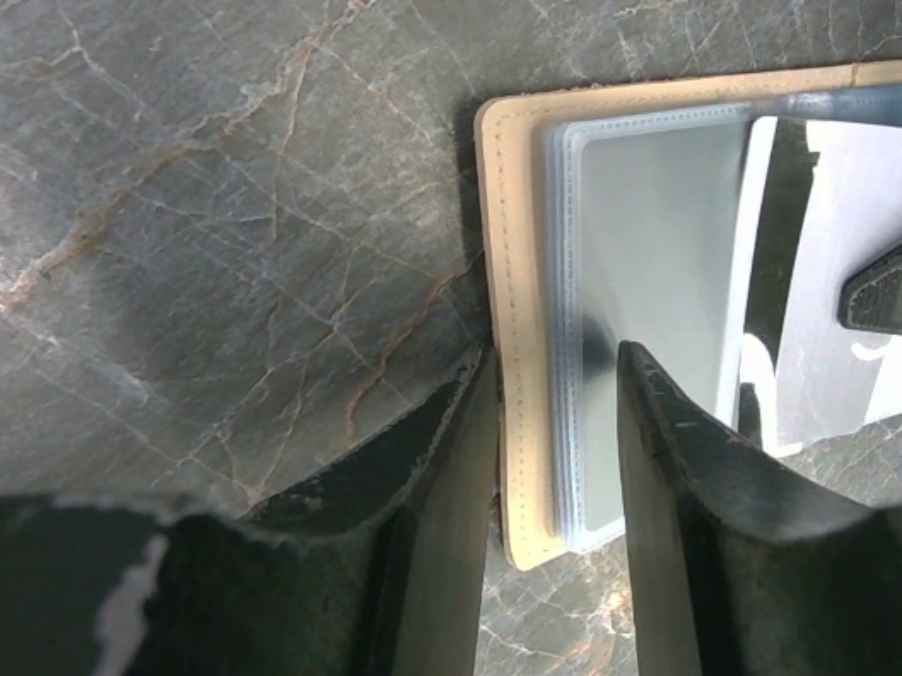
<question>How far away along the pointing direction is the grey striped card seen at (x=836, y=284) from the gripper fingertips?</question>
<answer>33 mm</answer>
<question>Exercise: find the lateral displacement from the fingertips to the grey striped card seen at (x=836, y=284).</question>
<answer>right by 70 mm</answer>
